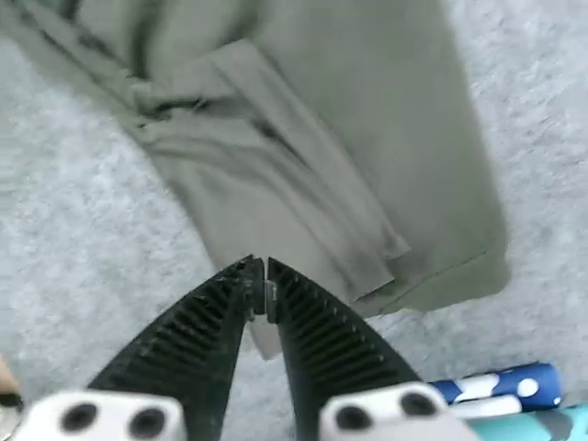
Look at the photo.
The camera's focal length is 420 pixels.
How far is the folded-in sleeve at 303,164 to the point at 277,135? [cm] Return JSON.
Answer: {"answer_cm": 1.8}
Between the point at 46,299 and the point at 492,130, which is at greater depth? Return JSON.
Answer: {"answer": "point at 46,299"}
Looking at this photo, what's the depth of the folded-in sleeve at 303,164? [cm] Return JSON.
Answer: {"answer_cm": 19.1}
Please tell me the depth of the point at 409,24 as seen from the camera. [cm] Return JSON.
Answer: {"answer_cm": 16.7}
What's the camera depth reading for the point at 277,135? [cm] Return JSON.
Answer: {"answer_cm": 18.6}
